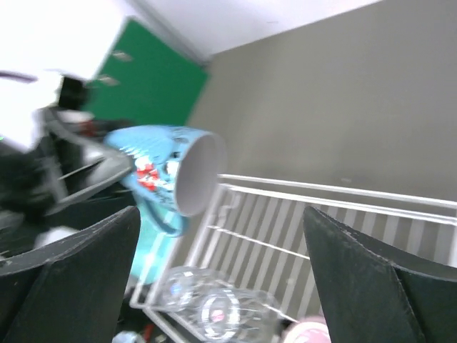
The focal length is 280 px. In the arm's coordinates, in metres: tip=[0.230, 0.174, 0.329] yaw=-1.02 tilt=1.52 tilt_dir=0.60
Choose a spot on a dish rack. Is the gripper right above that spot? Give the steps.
Dish rack: at (250, 239)
Spot straight below the gripper: (385, 304)
Gap right in the picture ≈ -0.198 m
Gap up in the picture ≈ 0.139 m
Picture right, in the arm's axes = (cos(yaw), sin(yaw)) = (cos(-1.02), sin(-1.02)) = (0.523, -0.852)
Picture up, in the arm's axes = (-sin(yaw), cos(yaw)) = (0.852, 0.523)
Move = gap right · picture right + gap up · picture up = -0.198 · (0.523, -0.852) + 0.139 · (0.852, 0.523) = (0.015, 0.241) m
Goal = tip + move = (0.230, 0.174) + (0.015, 0.241) = (0.245, 0.415) m
Distance to move = √(0.015² + 0.241²) = 0.241 m
Lined up (within 0.02 m)? 0.241 ≥ 0.02, so no
